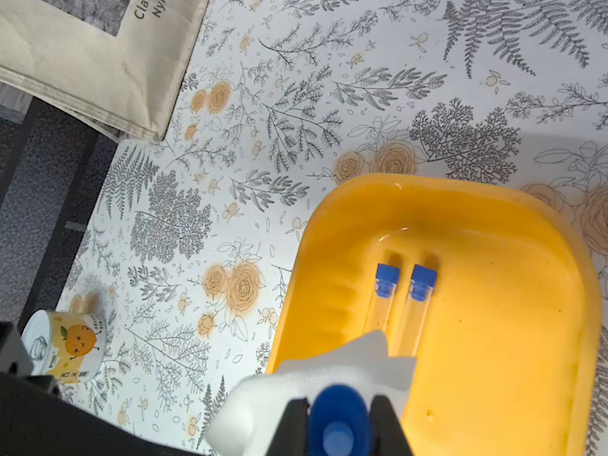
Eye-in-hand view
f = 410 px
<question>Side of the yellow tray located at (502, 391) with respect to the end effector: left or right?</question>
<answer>Right</answer>
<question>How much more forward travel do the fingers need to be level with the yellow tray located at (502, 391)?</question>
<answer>3.7 inches</answer>
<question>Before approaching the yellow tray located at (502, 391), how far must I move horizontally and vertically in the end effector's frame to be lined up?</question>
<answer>3.7 inches right, 4.2 inches down</answer>
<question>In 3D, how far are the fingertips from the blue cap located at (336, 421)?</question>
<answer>0.4 inches</answer>
